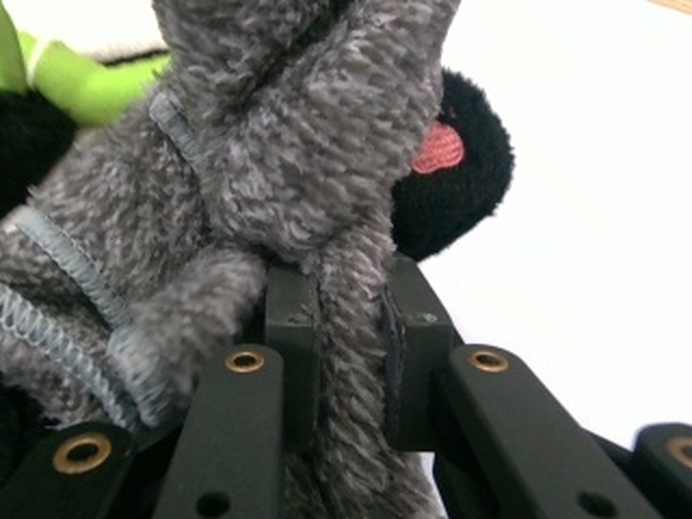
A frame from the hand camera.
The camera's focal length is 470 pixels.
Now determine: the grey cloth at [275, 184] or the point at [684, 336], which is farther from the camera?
the point at [684, 336]
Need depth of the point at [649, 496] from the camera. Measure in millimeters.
57 millimeters
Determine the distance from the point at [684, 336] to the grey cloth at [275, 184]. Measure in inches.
6.9 inches
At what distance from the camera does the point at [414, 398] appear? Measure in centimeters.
7.7 centimeters
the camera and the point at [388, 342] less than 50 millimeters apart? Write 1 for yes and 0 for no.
0
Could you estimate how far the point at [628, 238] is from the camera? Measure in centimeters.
20.6 centimeters
